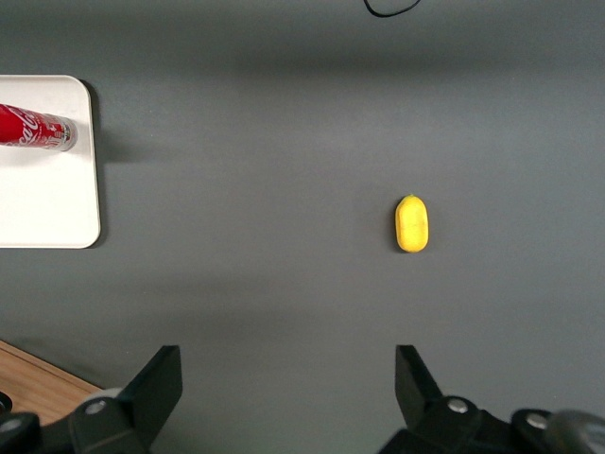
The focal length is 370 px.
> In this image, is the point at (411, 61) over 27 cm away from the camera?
Yes.
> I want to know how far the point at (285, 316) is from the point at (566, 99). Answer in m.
0.564 m.
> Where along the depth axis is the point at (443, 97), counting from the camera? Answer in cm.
56.2 cm.
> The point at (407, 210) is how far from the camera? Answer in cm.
53.9 cm.
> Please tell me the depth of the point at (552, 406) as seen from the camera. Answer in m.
0.633 m.
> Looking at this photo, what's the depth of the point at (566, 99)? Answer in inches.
22.2 in.
